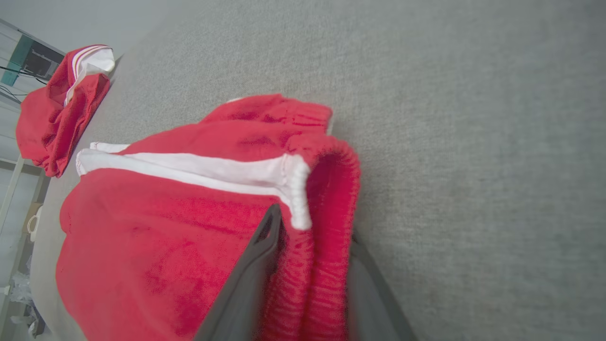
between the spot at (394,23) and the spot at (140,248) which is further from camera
The spot at (140,248), I'd say.
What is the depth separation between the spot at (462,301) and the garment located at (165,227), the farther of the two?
It's 5.3 cm farther away.
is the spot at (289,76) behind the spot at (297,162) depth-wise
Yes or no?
Yes.
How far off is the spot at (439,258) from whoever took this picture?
The depth is 7.0 cm.
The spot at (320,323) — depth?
That's 7.0 cm.
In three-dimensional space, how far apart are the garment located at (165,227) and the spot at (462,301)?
approx 12.7 cm
